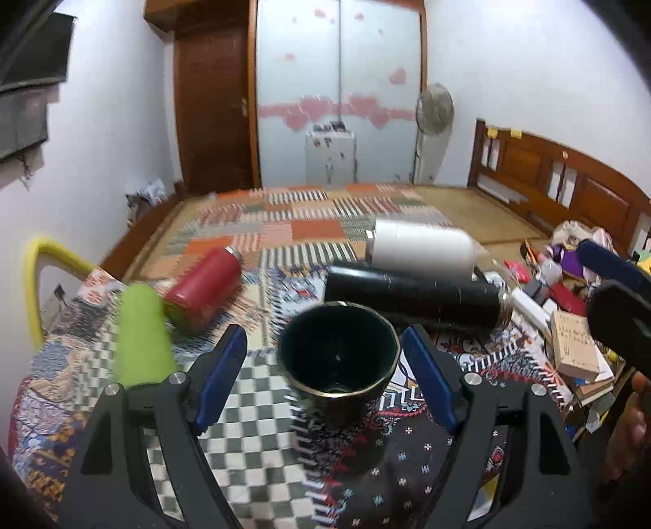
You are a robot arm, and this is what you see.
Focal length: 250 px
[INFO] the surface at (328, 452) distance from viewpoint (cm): 15
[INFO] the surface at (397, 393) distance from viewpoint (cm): 19
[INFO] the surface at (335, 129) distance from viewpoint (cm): 170
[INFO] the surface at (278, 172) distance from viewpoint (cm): 205
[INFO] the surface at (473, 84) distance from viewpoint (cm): 122
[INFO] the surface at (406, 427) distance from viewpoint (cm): 16
